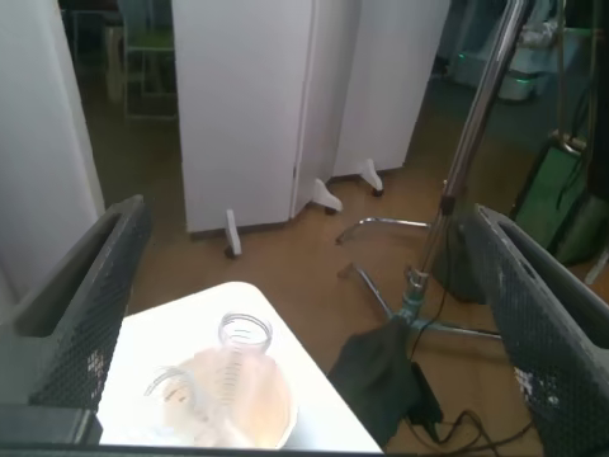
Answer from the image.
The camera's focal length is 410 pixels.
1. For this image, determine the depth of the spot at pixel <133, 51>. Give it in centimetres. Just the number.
213.8
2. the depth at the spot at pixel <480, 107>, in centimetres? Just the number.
79.0
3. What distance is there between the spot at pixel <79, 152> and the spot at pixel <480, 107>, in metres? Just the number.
0.777
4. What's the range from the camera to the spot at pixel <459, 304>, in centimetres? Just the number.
141.7
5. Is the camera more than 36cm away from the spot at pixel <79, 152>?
Yes
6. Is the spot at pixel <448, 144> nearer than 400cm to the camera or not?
Yes
